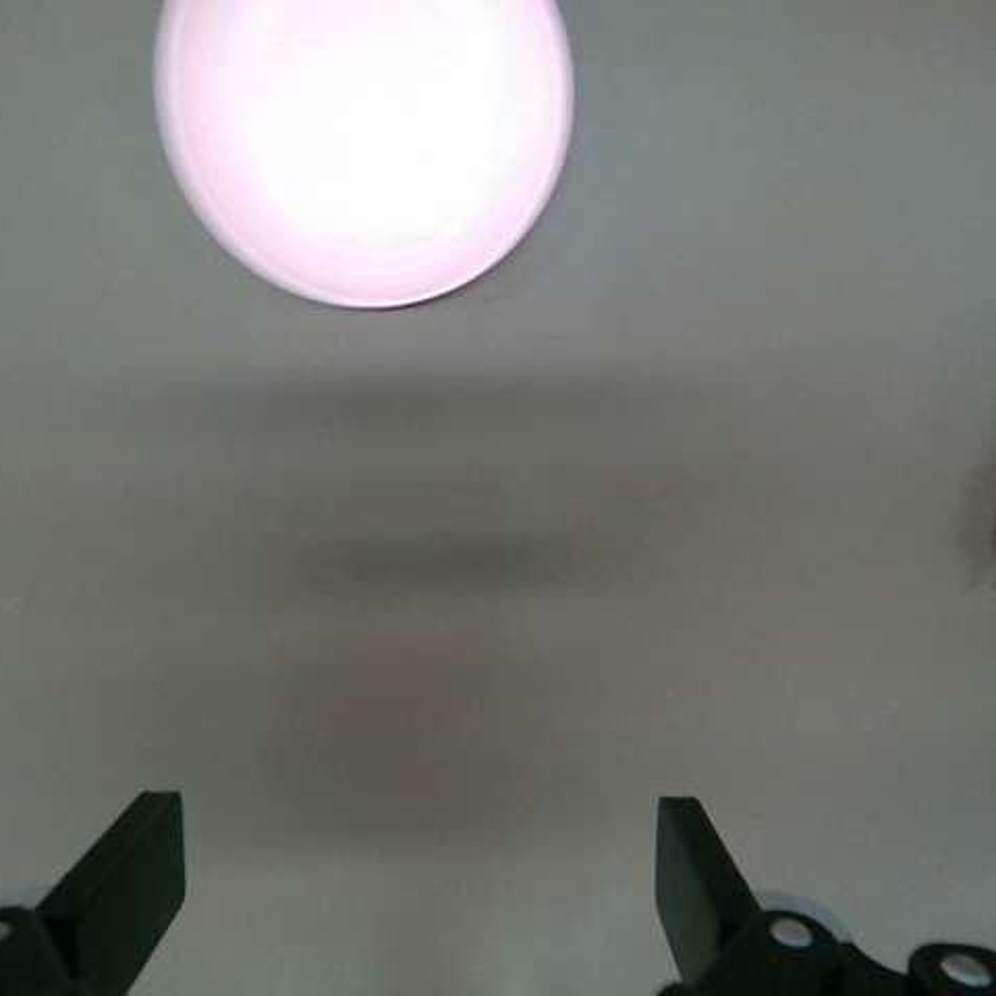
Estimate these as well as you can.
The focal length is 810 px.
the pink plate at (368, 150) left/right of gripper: left
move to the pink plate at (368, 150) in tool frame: 4.4 cm to the left / 22.3 cm up / 26.9 cm forward
